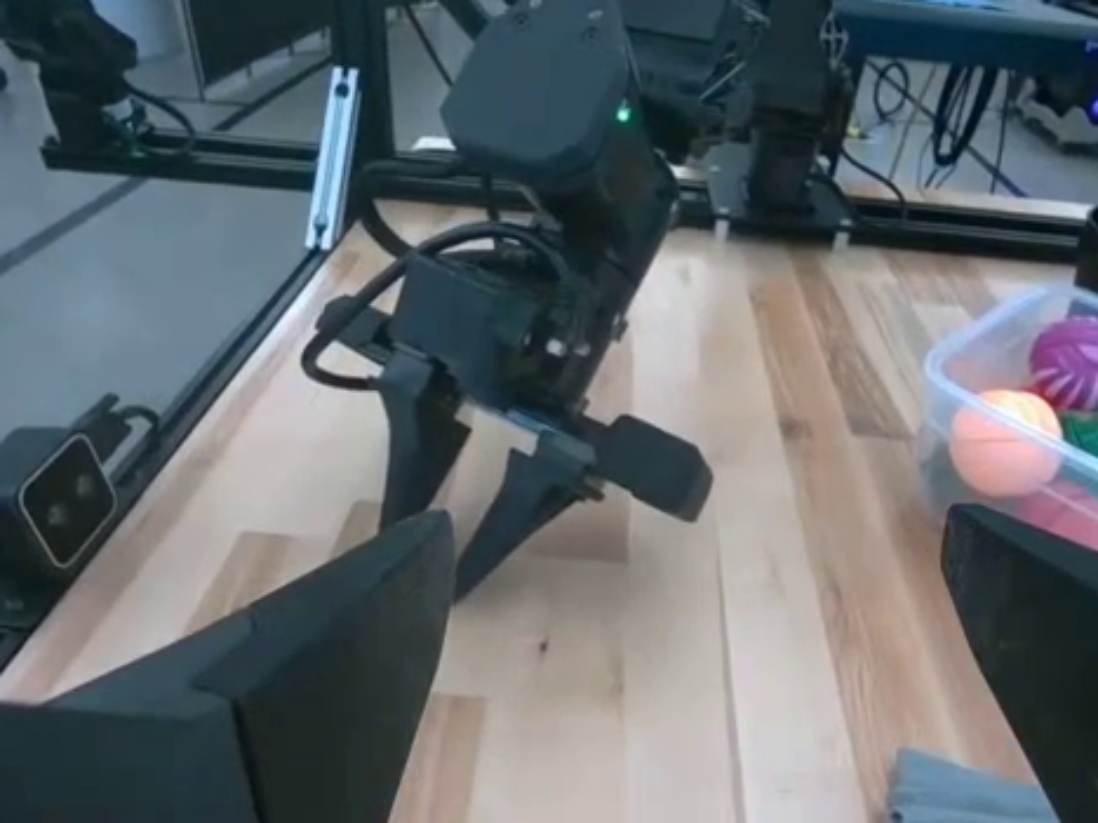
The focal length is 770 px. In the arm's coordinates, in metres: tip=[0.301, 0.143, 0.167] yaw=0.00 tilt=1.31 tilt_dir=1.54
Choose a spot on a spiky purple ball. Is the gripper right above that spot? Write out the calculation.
Spiky purple ball: pixel (1085, 358)
Where the gripper would land: below the image
Gap right in the image ≈ 0.249 m
Gap up in the image ≈ 0.270 m
Image right, in the arm's axes = (cos(yaw), sin(yaw)) = (cos(0.00), sin(0.00)) = (1.000, 0.000)
Image up, in the arm's axes = (-sin(yaw), cos(yaw)) = (0.000, 1.000)
Move = gap right × image right + gap up × image up = 0.249 × (1.000, 0.000) + 0.270 × (0.000, 1.000) = (0.249, 0.270) m
New position = tip + move = (0.301, 0.143) + (0.249, 0.270) = (0.550, 0.413) m
Distance to move = √(0.249² + 0.270²) = 0.367 m
Lined up (within 0.02 m)? 0.367 ≥ 0.02, so no
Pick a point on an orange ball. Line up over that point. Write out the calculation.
Orange ball: pixel (1002, 438)
Where the gripper would land: below the image
Gap right in the image ≈ 0.168 m
Gap up in the image ≈ 0.187 m
Image right, in the arm's axes = (cos(yaw), sin(yaw)) = (cos(0.00), sin(0.00)) = (1.000, 0.000)
Image up, in the arm's axes = (-sin(yaw), cos(yaw)) = (0.000, 1.000)
Move = gap right × image right + gap up × image up = 0.168 × (1.000, 0.000) + 0.187 × (0.000, 1.000) = (0.168, 0.187) m
New position = tip + move = (0.301, 0.143) + (0.168, 0.187) = (0.469, 0.330) m
Distance to move = √(0.168² + 0.187²) = 0.251 m
Lined up before moving (within 0.02 m)? 0.251 ≥ 0.02, so no
